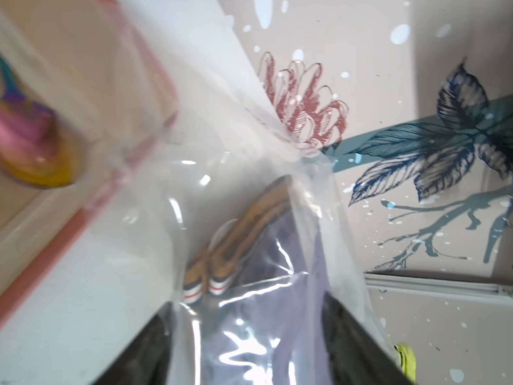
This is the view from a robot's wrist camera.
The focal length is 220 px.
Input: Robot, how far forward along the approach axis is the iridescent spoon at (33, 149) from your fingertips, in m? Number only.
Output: 0.053
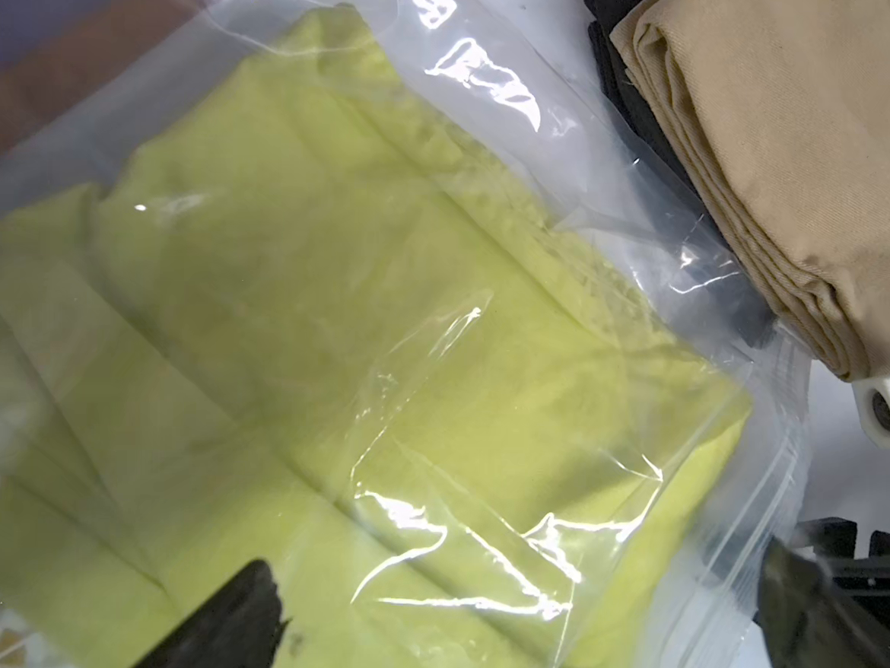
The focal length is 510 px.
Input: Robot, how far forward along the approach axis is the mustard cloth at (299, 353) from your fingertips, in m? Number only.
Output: 0.083
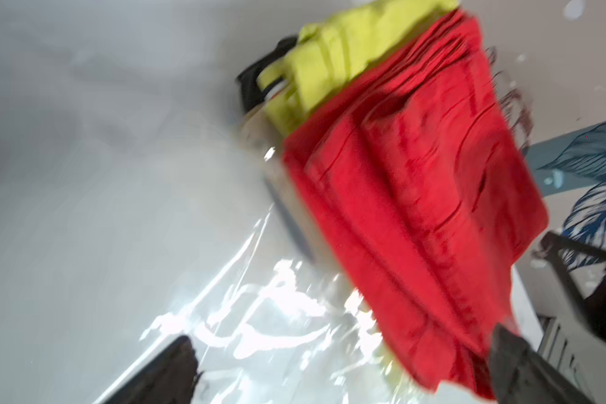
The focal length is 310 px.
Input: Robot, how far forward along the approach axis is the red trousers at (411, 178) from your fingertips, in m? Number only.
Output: 0.102
